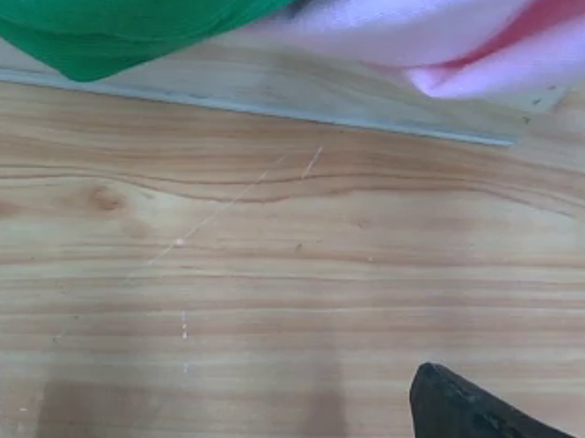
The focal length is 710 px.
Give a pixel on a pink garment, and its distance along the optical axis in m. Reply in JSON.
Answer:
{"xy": [565, 4], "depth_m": 0.137}

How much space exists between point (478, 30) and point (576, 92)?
0.465 feet

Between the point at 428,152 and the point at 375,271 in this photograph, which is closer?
the point at 375,271

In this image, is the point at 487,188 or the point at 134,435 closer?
the point at 134,435

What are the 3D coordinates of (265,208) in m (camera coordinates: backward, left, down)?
(-0.216, 0.008, -0.003)

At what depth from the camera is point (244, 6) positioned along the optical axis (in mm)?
125

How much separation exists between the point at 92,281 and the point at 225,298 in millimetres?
38

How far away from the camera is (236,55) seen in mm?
205

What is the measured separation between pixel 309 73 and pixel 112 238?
74 millimetres

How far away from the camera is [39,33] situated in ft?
0.45

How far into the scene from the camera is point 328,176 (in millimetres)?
227

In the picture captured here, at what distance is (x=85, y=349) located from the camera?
18.4 cm

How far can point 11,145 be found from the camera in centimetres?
20.4

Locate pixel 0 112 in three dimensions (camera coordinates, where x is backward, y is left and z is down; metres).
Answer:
(-0.207, 0.086, -0.032)

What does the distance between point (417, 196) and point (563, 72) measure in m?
0.08

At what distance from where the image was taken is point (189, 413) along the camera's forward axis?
0.601 ft

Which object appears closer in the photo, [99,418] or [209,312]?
[99,418]

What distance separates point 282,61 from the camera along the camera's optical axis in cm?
20.6
